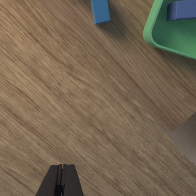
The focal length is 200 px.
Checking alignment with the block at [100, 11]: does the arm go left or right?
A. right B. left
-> A.
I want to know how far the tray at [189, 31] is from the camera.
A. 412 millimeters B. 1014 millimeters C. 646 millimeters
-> A.
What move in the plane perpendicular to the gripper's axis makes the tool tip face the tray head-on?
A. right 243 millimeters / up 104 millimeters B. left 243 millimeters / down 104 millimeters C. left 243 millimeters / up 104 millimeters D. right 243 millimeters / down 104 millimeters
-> A.
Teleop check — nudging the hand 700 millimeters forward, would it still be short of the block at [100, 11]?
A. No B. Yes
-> A.
